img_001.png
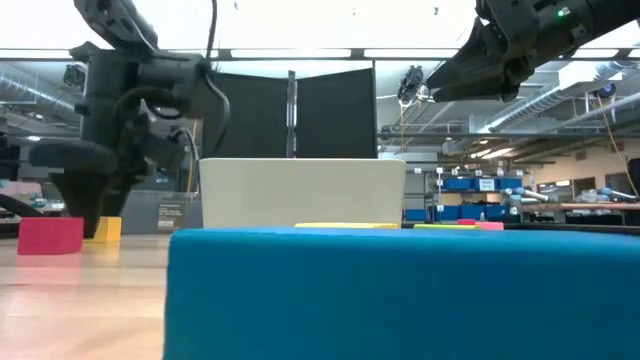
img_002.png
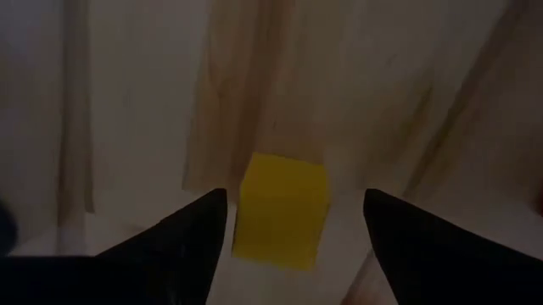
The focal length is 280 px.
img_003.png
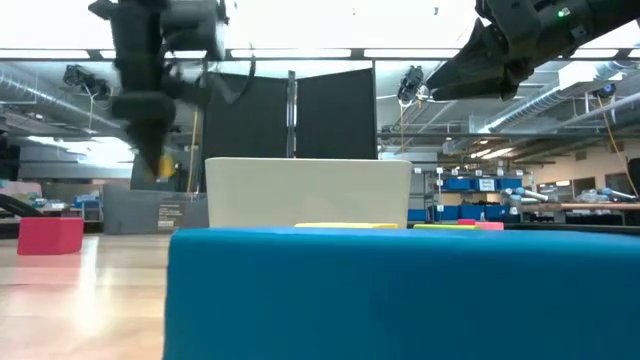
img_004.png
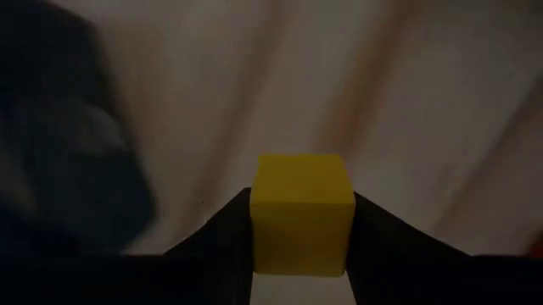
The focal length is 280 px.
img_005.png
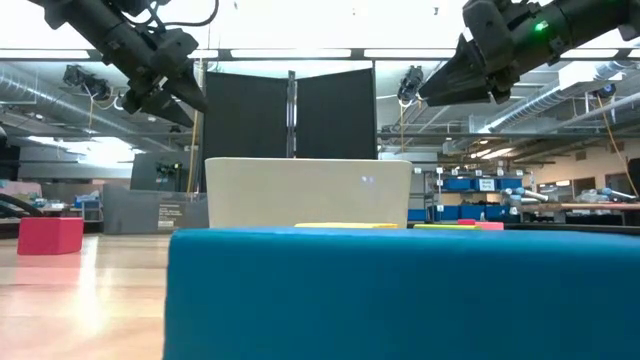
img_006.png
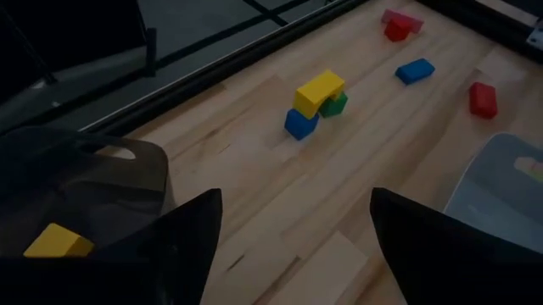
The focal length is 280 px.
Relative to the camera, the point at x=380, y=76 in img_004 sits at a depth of 16.7 cm.
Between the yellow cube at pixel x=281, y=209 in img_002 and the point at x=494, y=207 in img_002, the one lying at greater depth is the point at x=494, y=207 in img_002.
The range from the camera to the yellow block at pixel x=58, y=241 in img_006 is 22.3 cm.
